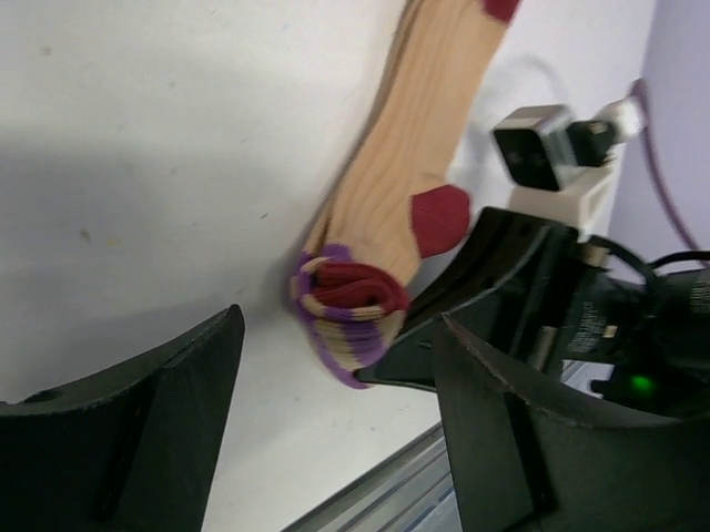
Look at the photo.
**Question:** Estimate the real-world distance between pixel x=395, y=493 and pixel x=443, y=70.
1. 22.9 inches
2. 47.0 inches
3. 96.5 inches
4. 11.2 inches
**Answer:** 4

**Question:** Guess how far pixel x=396, y=139 is from the lens.
1. 5.6 inches
2. 3.6 inches
3. 13.7 inches
4. 8.7 inches
**Answer:** 4

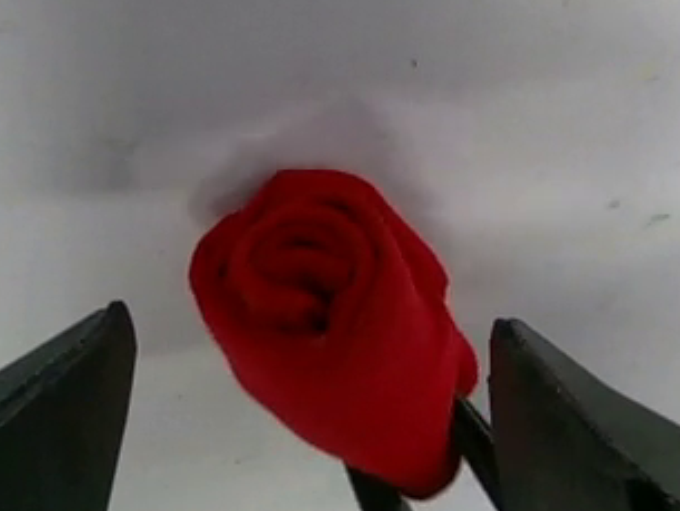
**Question:** Estimate the real-world distance between pixel x=529, y=239 and pixel x=230, y=413.
1. 2.4 inches
2. 3.6 inches
**Answer:** 2

**Question:** Guess how far pixel x=266, y=391 is from the lens.
1. 14.3 inches
2. 1.8 inches
3. 3.5 inches
4. 7.1 inches
**Answer:** 4

